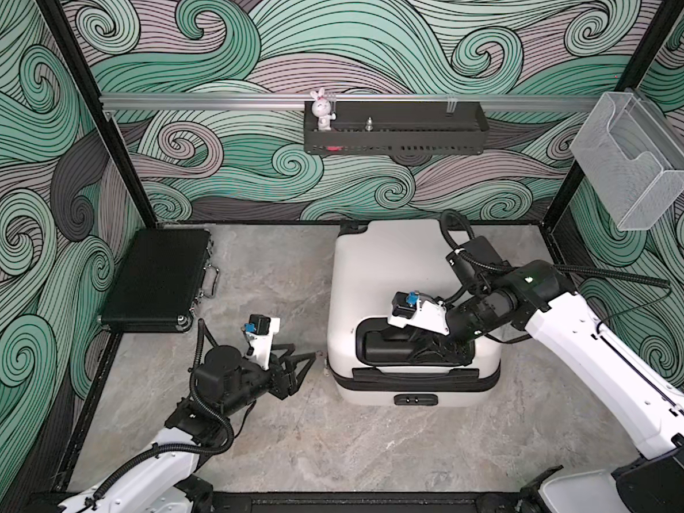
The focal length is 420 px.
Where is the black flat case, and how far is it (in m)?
(159, 276), 1.049 m
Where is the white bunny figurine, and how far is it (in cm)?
(321, 107), 89.8 cm
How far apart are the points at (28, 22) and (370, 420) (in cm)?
101.6
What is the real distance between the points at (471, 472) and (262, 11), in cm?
99.8
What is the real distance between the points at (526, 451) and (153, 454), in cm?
69.4
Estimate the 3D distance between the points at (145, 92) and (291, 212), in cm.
48.3
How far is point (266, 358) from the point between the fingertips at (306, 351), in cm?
10.8
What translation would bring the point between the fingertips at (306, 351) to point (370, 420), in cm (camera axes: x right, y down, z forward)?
12.9, 15.7, 6.1
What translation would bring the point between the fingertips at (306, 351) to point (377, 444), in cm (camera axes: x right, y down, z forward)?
14.0, 19.1, 2.4
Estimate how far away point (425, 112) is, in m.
0.972
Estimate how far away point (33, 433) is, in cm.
78.5
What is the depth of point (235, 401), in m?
0.685
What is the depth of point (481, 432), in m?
0.849
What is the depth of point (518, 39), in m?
0.882
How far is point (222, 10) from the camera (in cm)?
83.9
